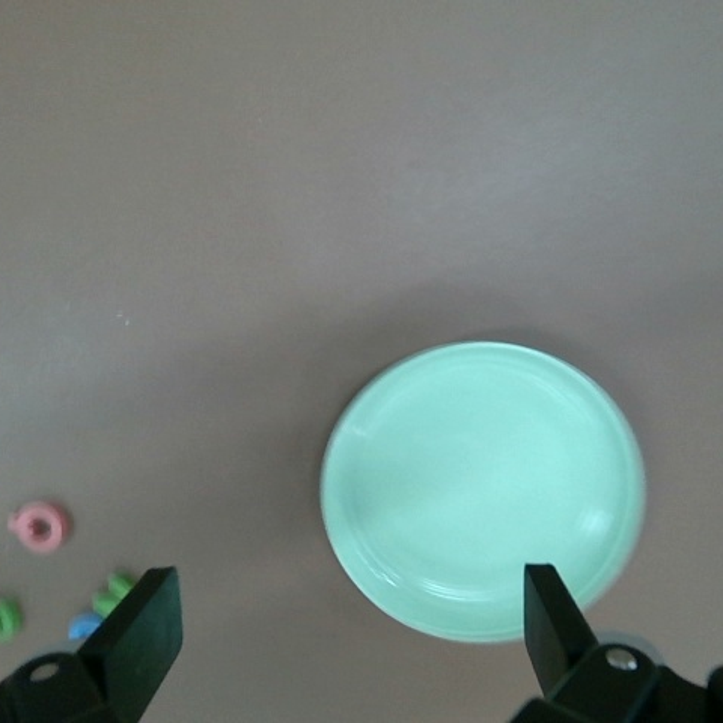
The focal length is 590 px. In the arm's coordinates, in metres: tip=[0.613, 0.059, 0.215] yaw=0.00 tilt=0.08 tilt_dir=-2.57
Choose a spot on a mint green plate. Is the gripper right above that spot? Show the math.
Mint green plate: pixel (482, 460)
Spot straight below the gripper: (391, 405)
Error right in the image: about 0.059 m
Error up in the image: about -0.039 m
Image right, in the arm's axes = (cos(yaw), sin(yaw)) = (cos(0.00), sin(0.00)) = (1.000, 0.000)
Image up, in the arm's axes = (-sin(yaw), cos(yaw)) = (0.000, 1.000)
Move = error right * image right + error up * image up = 0.059 * (1.000, 0.000) + (-0.039) * (0.000, 1.000) = (0.059, -0.039) m
Target = tip + move = (0.613, 0.059) + (0.059, -0.039) = (0.672, 0.020) m
Length of the move = sqrt(0.059^2 + (-0.039)^2) = 0.071 m
Lined up (within 0.02 m)? 0.071 >= 0.02, so no
